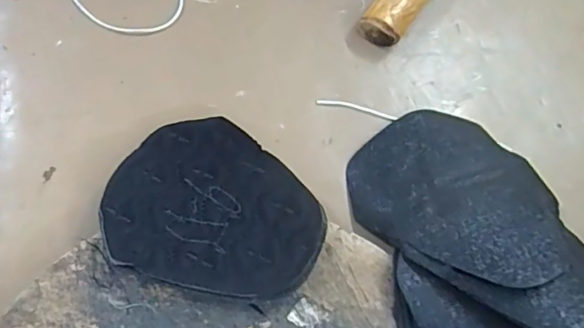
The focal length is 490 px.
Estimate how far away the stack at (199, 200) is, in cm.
24.7
